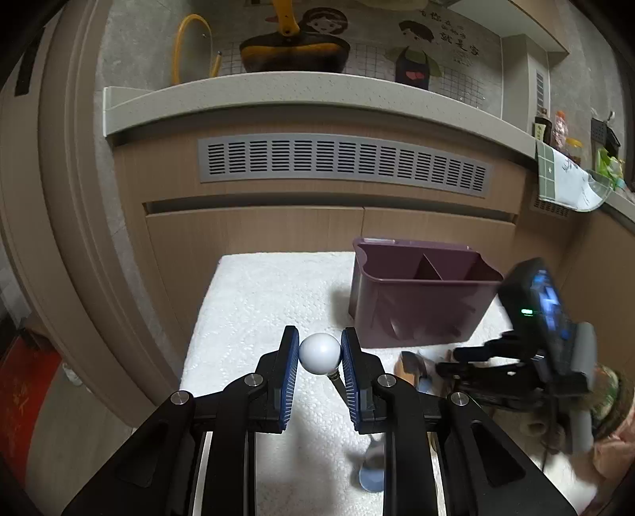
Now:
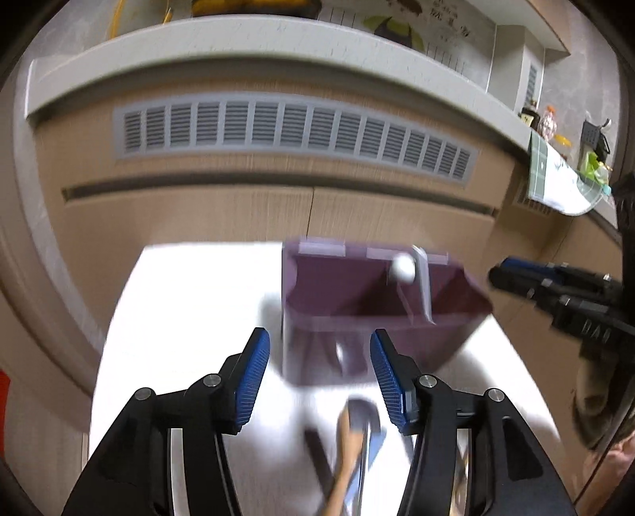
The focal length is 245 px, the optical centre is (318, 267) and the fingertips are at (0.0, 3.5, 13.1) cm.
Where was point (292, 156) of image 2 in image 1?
[347, 182]
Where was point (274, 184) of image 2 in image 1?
[333, 203]
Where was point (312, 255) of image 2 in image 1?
[372, 244]
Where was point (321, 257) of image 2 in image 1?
[379, 244]
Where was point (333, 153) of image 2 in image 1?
[377, 177]
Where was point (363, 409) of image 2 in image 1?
[413, 359]
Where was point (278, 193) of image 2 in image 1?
[336, 210]
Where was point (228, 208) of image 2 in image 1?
[297, 222]
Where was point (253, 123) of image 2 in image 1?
[316, 157]
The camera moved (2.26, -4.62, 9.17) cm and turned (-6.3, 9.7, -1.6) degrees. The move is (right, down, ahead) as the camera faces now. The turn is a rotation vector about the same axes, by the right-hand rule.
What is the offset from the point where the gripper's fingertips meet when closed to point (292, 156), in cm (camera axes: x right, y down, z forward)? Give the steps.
In image 1: (347, 182)
Lens distortion: too large to triangulate
Depth ≈ 30.2 cm
Right of the camera ≈ -3.5 cm
Down from the camera ≈ -14.9 cm
From the fingertips = (right, down, depth) - fingertips = (-3.5, -14.9, 30.2) - (0.0, 3.5, 13.1) = (-3.5, -18.4, 17.1) cm
Is that point where the fingertips would close? no
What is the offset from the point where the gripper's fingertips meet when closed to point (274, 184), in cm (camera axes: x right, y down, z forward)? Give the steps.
In image 1: (333, 203)
Lens distortion: too large to triangulate
Depth ≈ 33.3 cm
Right of the camera ≈ -6.4 cm
Down from the camera ≈ -12.0 cm
From the fingertips = (right, down, depth) - fingertips = (-6.4, -12.0, 33.3) - (0.0, 3.5, 13.1) = (-6.4, -15.5, 20.2) cm
Is that point where the fingertips would close? no
